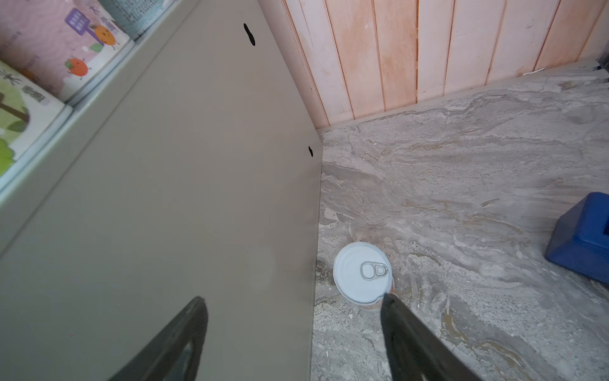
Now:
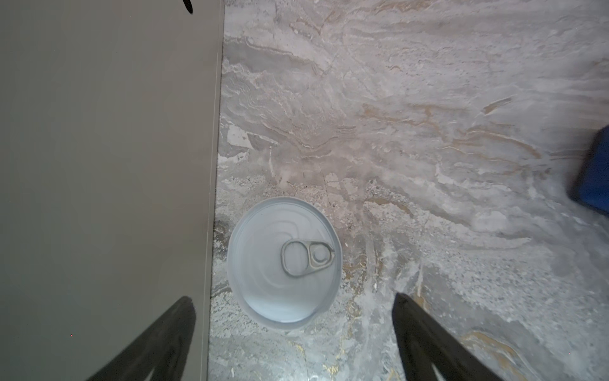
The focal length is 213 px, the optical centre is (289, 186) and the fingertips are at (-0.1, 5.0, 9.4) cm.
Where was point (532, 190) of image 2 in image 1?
[519, 253]
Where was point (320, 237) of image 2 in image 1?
[380, 261]
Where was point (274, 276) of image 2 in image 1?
[357, 279]
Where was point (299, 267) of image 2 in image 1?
[370, 275]
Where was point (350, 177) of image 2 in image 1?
[398, 239]
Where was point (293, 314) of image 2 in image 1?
[368, 297]
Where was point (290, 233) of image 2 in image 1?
[364, 258]
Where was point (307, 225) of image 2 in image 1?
[373, 255]
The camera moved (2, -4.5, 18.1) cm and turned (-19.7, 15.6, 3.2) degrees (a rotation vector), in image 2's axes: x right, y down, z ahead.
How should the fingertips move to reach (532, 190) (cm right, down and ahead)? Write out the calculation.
Same point in image 1: (519, 253)
Lens distortion: small
Corrected for the turn = (519, 253) rotated by (19.7, -15.6, -3.2) degrees = (416, 163)
Disparity in x = 416 − 532 = -116 px
Pixels from centre = 416 − 289 = 127 px
Depth = (focal length × move right − pixels from centre × move ahead) / disparity = (213 × 2 − 127 × 18.1) / (-116) = (426 − 2298.7) / (-116) = -1872.7 / (-116) = 16.1 cm
Right of the camera ≈ 18.5 cm
Down from the camera ≈ 0.2 cm
Offset = (right, down, depth) − fingertips = (18.5, 0.2, 16.1) − (-0.1, 5.0, 9.4) = (18.6, -4.8, 6.7) cm
Would closing now pinch that exact spot? no
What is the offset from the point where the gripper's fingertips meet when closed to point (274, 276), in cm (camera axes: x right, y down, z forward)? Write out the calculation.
Same point in image 1: (357, 279)
Lens distortion: small
Corrected for the turn = (357, 279) rotated by (19.7, -15.6, -3.2) degrees = (296, 196)
Disparity in y = 196 − 276 = -80 px
Pixels from centre = 196 − 186 = 10 px
Depth = (focal length × move down − pixels from centre × move ahead) / disparity = (213 × (-4.5) − 10 × 18.1) / (-80) = (-958.5 − 181) / (-80) = -1139.5 / (-80) = 14.2 cm
Right of the camera ≈ -1.0 cm
Down from the camera ≈ 5.6 cm
Offset = (right, down, depth) − fingertips = (-1.0, 5.6, 14.2) − (-0.1, 5.0, 9.4) = (-0.9, 0.6, 4.8) cm
Would closing now pinch that exact spot? no
